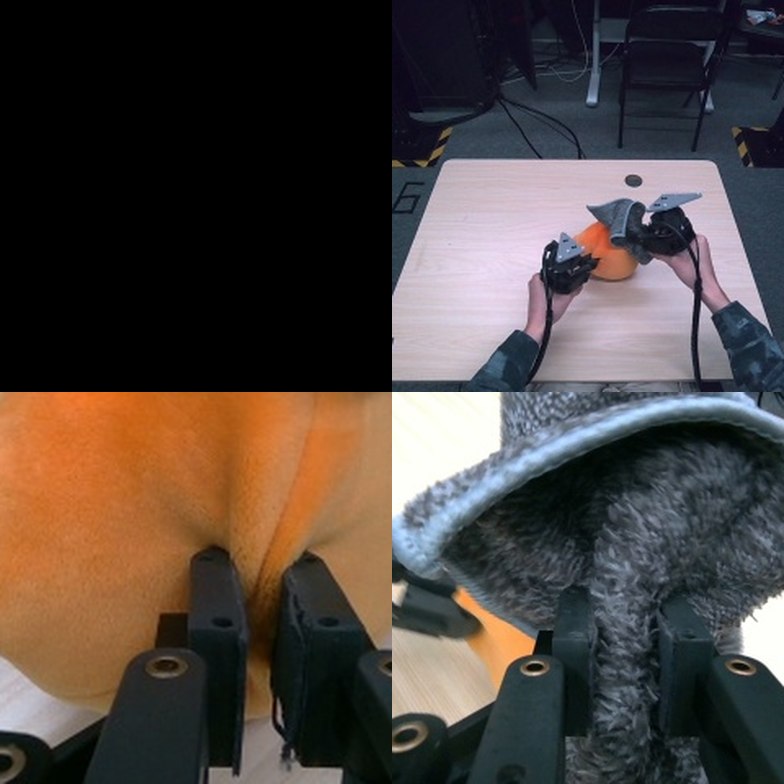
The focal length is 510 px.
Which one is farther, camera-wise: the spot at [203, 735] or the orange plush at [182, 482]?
orange plush at [182, 482]
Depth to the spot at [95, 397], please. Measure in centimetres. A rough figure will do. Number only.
9
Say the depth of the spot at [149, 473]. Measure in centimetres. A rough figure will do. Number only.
10
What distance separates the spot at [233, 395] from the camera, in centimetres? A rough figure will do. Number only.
11
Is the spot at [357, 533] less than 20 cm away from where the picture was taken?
yep
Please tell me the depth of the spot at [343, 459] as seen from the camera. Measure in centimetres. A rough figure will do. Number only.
9
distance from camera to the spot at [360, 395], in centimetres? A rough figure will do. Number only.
10
